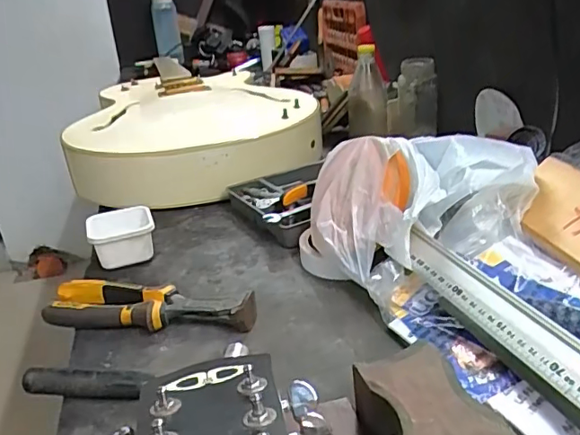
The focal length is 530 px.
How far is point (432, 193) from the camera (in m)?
0.458
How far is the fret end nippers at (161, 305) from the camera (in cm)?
51.6
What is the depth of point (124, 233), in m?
0.608
